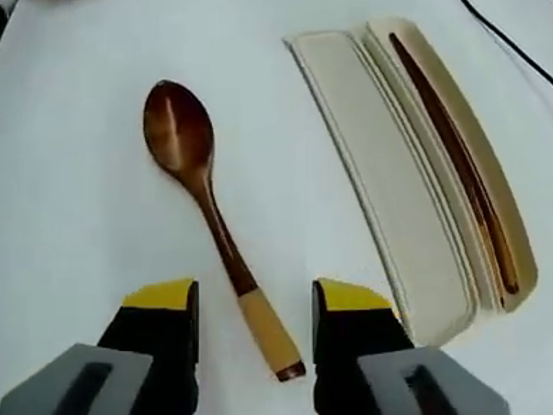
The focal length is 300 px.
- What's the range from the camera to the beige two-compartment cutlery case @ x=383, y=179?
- 0.180m.
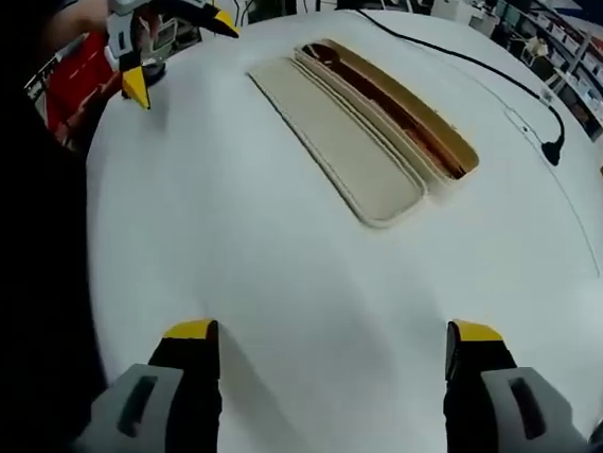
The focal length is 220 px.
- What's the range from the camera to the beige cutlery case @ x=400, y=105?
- 0.168m.
